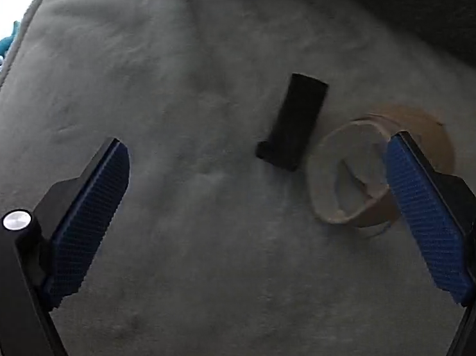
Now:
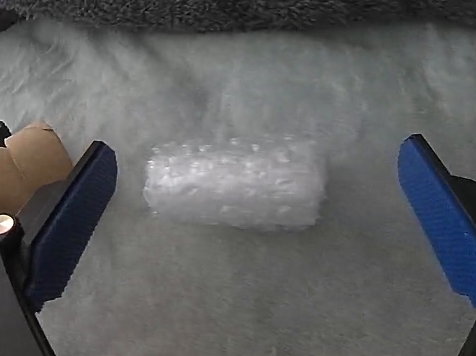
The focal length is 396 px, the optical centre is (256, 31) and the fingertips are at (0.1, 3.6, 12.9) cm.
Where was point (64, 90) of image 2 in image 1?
[365, 72]
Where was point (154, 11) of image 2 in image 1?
out of view
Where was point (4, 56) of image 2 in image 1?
[270, 0]
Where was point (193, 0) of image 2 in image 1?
out of view
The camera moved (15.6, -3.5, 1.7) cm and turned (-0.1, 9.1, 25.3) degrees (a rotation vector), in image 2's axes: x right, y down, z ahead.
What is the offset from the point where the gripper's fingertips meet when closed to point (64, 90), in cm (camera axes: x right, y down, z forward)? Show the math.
Match in image 1: (365, 72)
Lens distortion: too large to triangulate
Depth by eye ≈ 22.3 cm
Right of the camera ≈ -11.9 cm
Down from the camera ≈ 3.6 cm
Offset = (right, down, depth) - fingertips = (-11.9, 3.6, 22.3) - (0.1, 3.6, 12.9) = (-12.0, 0.0, 9.4) cm
Between the fingers? no
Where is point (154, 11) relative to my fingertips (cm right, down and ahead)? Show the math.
Match in image 1: out of view, so can't triangulate
Depth by eye ≈ 21.6 cm
Right of the camera ≈ -5.7 cm
Down from the camera ≈ -1.2 cm
Offset = (right, down, depth) - fingertips = (-5.7, -1.2, 21.6) - (0.1, 3.6, 12.9) = (-5.8, -4.8, 8.7) cm
Between the fingers? no
